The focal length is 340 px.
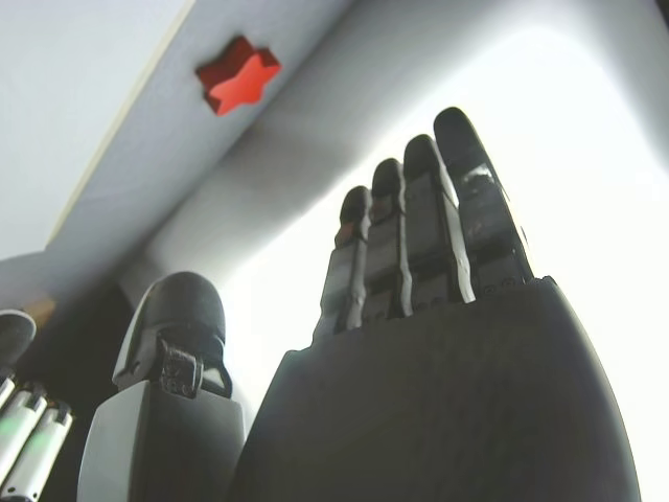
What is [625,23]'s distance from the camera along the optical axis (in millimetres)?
237

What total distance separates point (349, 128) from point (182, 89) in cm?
14.8

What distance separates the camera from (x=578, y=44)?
25.0cm

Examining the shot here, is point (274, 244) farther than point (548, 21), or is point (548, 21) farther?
point (274, 244)

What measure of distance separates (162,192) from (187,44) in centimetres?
19.6

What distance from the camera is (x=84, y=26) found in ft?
0.456

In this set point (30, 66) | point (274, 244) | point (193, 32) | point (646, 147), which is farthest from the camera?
point (274, 244)

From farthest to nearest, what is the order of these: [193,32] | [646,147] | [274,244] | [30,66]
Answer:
[274,244] > [646,147] > [193,32] > [30,66]

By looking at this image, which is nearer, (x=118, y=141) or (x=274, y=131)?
(x=118, y=141)

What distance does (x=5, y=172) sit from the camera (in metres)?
0.178

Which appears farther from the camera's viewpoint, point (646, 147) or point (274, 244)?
point (274, 244)

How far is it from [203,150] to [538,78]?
0.971ft

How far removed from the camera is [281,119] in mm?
343

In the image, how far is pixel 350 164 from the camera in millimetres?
340

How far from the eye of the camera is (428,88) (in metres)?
0.290

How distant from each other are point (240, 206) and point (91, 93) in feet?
0.728

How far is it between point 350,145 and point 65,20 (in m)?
0.230

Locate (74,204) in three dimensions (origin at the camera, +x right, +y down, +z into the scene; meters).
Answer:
(-0.211, -0.047, 0.253)

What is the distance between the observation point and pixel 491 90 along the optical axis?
10.96 inches

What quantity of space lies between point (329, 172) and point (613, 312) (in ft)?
0.973

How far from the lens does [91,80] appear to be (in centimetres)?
16.6

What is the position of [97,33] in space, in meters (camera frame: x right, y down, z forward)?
(-0.113, -0.102, 0.146)

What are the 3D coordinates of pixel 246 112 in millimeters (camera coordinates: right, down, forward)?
(-104, -145, 322)
